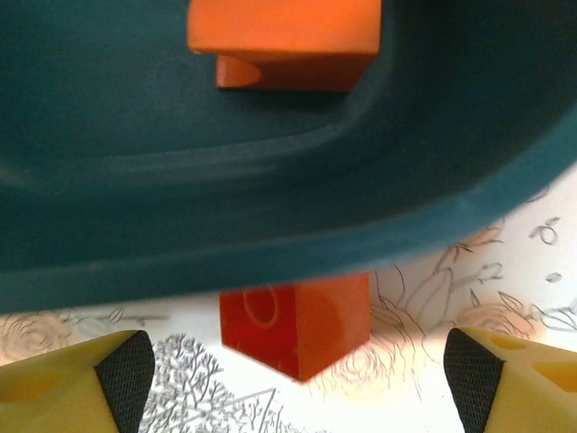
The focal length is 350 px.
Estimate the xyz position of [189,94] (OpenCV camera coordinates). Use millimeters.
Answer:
(-29, -35, 100)

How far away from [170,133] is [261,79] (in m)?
0.031

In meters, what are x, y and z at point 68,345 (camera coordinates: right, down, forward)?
(-0.071, 0.041, 0.110)

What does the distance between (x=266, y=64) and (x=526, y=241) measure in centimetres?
9.3

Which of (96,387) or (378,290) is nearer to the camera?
(96,387)

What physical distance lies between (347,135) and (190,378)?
0.292 ft

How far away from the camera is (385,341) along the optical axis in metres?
0.110

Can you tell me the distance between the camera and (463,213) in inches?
1.55

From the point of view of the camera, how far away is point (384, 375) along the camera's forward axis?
112 millimetres

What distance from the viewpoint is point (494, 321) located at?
110mm

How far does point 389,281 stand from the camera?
0.356 ft

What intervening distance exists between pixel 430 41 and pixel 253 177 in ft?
0.183

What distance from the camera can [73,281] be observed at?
0.039 meters

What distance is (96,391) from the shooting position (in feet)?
0.227

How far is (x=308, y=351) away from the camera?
8.0cm

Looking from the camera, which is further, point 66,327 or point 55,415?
point 66,327

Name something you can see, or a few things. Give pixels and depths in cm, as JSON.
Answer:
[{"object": "small reddish-orange plastic brick", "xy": [297, 326], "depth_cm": 7.8}, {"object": "orange brick", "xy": [284, 41], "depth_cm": 7.0}]

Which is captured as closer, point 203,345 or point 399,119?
point 399,119
